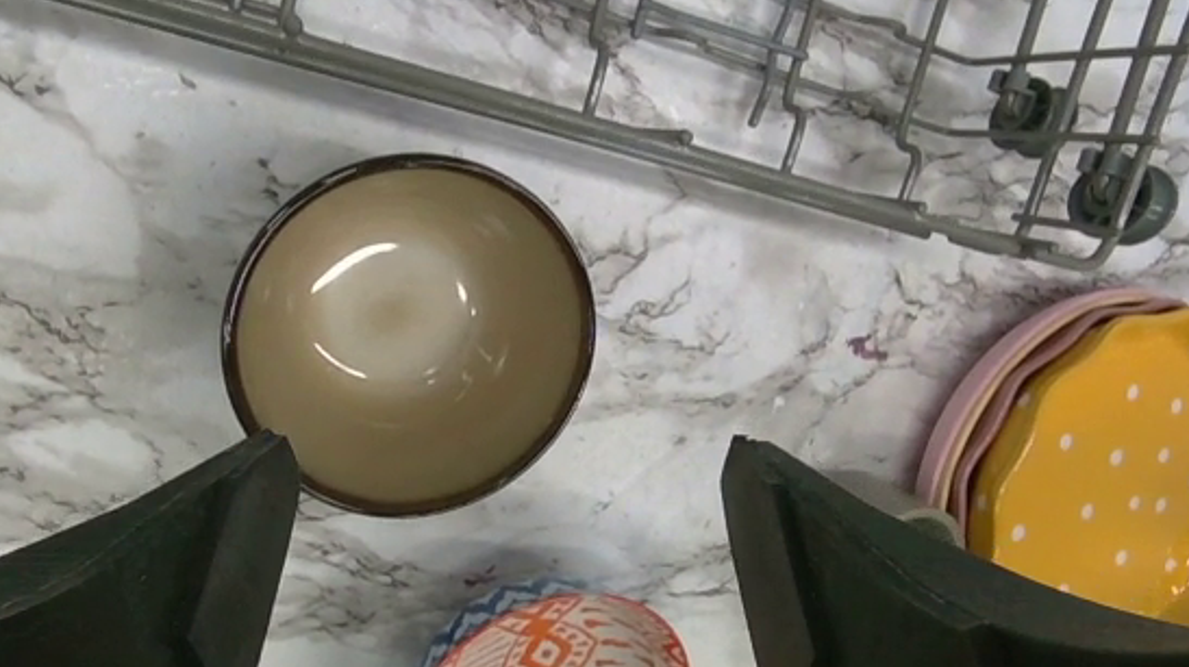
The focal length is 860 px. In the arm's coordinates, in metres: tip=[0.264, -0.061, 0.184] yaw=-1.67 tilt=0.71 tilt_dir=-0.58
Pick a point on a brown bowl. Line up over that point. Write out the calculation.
Brown bowl: at (411, 320)
Where the gripper would land: (353, 293)
Offset right in the picture ≈ 0.021 m
Offset up in the picture ≈ -0.013 m
Picture right, in the arm's axes = (cos(yaw), sin(yaw)) = (cos(-1.67), sin(-1.67)) = (-0.099, -0.995)
Picture up, in the arm's axes = (-sin(yaw), cos(yaw)) = (0.995, -0.099)
Move = offset right × picture right + offset up × picture up = 0.021 × (-0.099, -0.995) + (-0.013) × (0.995, -0.099) = (-0.015, -0.020) m
Goal = tip + move = (0.264, -0.061) + (-0.015, -0.020) = (0.249, -0.081) m
Length of the move = √((-0.015)² + (-0.020)²) = 0.025 m
Lined up before moving (within 0.02 m)? 0.025 ≥ 0.02, so no
